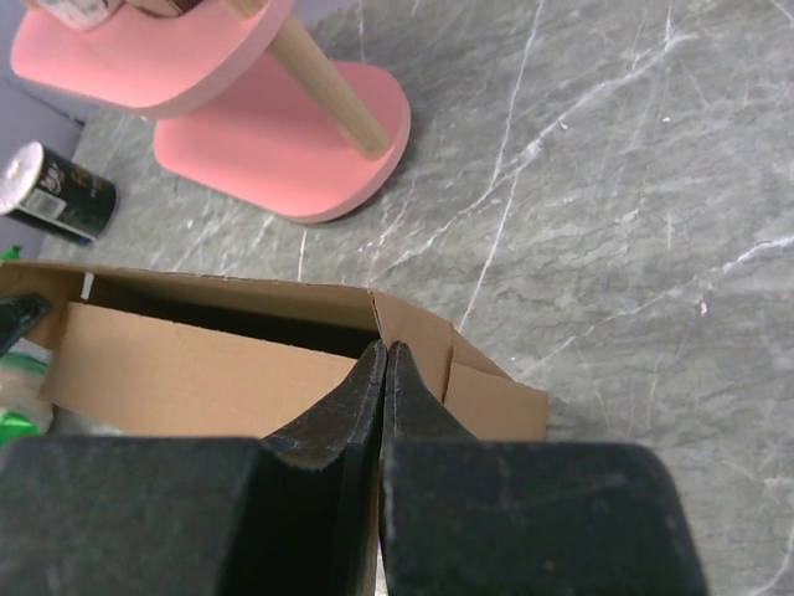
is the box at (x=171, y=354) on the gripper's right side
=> Nope.
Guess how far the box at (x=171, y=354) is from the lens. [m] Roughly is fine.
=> Approx. 0.23 m.
